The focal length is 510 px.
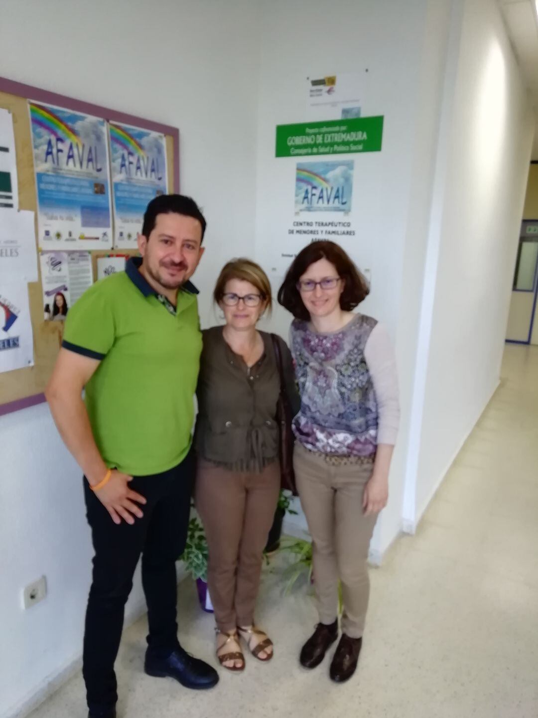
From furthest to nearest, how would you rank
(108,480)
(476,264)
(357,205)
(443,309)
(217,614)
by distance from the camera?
(476,264)
(443,309)
(357,205)
(217,614)
(108,480)

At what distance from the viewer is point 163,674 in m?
1.79

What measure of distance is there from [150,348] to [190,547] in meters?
0.99

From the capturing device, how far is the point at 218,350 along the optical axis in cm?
159

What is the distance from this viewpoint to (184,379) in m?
1.45

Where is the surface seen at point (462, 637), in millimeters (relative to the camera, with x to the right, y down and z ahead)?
(779, 1120, 2043)

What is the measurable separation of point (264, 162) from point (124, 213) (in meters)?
0.96

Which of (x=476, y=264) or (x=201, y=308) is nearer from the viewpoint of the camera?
(x=201, y=308)

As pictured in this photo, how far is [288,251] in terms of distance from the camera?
2424 mm

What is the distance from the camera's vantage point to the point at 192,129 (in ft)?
6.48

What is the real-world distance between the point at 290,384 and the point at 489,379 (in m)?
3.87

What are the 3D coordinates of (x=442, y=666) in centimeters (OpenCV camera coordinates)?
(65, 115, 190)

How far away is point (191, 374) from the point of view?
148 cm

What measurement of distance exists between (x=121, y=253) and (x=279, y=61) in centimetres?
127

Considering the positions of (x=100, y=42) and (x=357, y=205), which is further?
(x=357, y=205)

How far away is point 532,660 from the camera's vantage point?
6.36ft

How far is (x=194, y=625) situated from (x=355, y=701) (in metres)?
0.69

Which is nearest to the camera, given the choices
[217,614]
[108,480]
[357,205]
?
[108,480]

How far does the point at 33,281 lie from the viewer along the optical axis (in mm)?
1422

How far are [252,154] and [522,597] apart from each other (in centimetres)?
237

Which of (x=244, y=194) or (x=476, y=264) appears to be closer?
(x=244, y=194)

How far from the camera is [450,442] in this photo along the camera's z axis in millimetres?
3426

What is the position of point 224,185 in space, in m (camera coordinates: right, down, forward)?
(-0.19, -0.76, 2.22)
